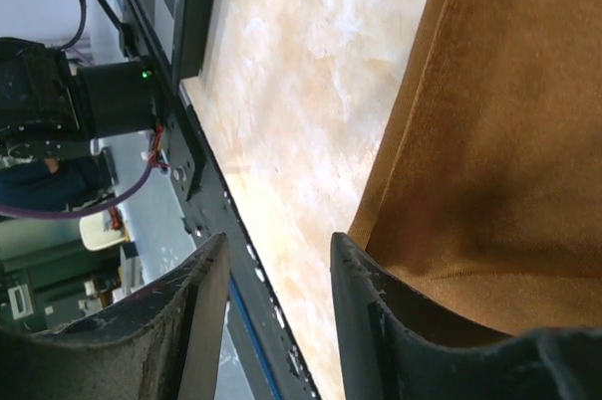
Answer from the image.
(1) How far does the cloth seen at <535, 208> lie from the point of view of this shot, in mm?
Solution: around 107 millimeters
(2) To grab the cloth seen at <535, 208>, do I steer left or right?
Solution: right
